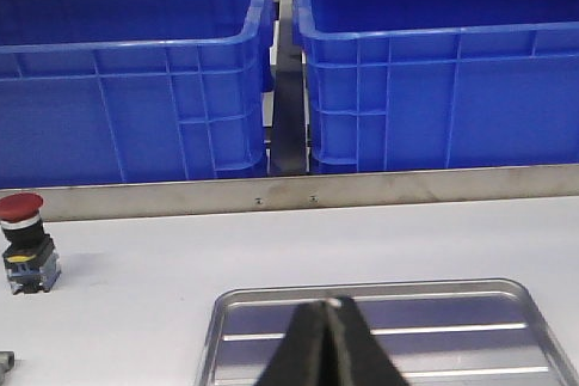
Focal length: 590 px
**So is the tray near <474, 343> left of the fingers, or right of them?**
right

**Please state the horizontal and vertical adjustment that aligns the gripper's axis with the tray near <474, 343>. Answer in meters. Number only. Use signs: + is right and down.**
[0.104, 0.172]

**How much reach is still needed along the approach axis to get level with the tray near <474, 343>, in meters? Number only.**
0.241

